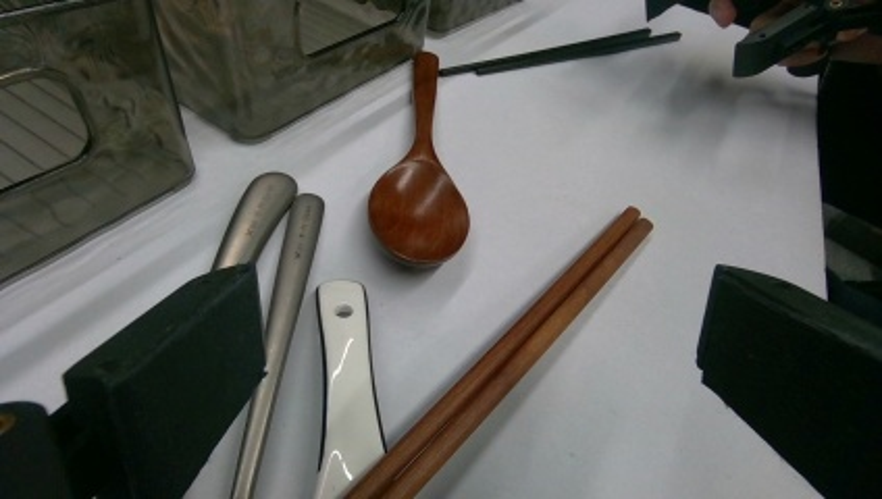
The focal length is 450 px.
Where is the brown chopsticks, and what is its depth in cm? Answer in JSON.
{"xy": [510, 354], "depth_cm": 15.8}
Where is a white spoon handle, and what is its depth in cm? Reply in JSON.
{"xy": [346, 383], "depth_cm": 14.0}
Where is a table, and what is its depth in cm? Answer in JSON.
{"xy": [647, 156], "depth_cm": 27.1}
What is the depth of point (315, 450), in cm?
13.1
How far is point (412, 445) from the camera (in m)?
0.128
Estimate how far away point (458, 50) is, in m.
0.318
